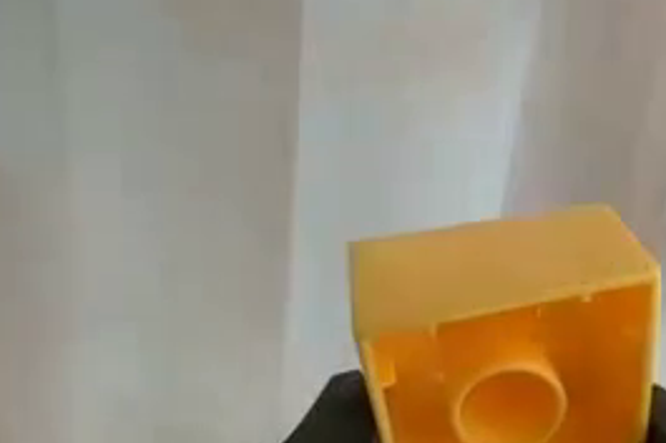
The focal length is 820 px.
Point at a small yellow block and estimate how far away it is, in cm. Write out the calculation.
Location: (501, 403)
Edge pixels: (369, 395), (655, 353)
Size in the image = √((655 − 369)² + (395 − 353)²) = 289 px
True size ≈ 3.1 cm
Distance from the camera = focal length × true size / size in the image = 820 × 3.1 / 289 = 8.8 cm
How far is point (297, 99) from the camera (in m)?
0.16
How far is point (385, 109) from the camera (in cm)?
16.3
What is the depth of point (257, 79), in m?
0.16
